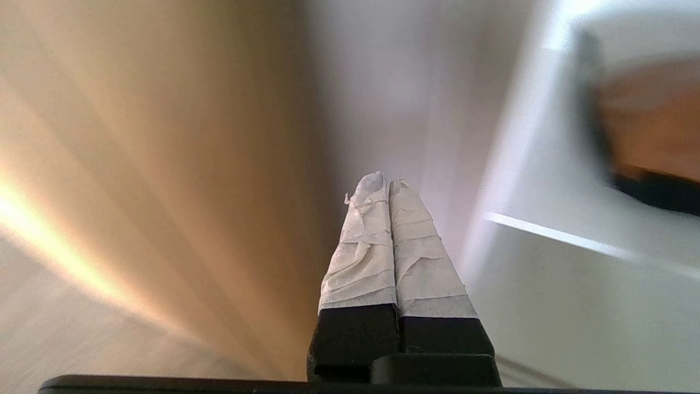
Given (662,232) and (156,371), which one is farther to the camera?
(156,371)

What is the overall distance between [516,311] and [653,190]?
0.49 m

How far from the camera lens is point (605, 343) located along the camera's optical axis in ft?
2.60

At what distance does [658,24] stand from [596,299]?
0.59 m

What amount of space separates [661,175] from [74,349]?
1340mm

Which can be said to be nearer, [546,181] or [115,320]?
[546,181]

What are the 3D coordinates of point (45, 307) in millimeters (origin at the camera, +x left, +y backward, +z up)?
(919, -1075, -318)

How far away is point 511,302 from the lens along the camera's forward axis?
2.840 feet

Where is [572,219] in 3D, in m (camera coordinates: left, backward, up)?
(-0.291, -0.463, -0.022)

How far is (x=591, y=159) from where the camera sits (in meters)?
0.52

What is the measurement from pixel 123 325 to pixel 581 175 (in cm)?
114.6

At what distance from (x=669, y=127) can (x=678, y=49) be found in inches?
6.38

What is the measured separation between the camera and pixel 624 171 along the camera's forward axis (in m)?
0.46

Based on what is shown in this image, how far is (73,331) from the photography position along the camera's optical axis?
3.339ft

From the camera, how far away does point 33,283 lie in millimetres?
1132

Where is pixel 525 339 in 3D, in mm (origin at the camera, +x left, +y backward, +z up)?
(-405, -814, -315)

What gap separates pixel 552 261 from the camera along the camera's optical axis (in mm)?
884

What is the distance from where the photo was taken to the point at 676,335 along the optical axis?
79.2cm

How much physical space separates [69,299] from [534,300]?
1.32 m

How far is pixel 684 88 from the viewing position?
42.5 centimetres
